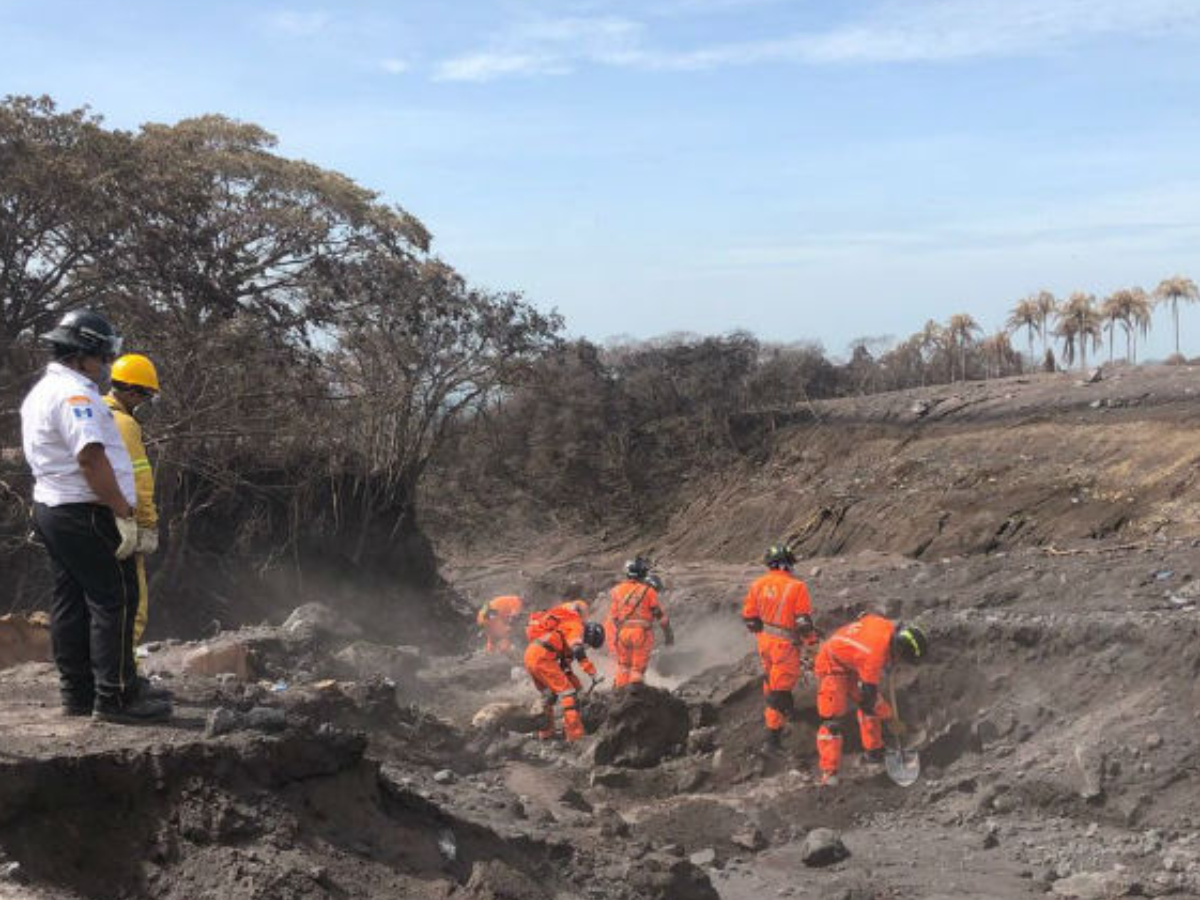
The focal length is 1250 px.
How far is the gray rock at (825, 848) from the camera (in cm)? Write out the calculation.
Edges: (800, 852), (850, 852)
Actual span ≈ 32.6 cm
Span in the image = 850 − 800 = 50 px
Depth = focal length × actual span / span in the image = 1250 × 32.6 / 50 = 815.0 cm
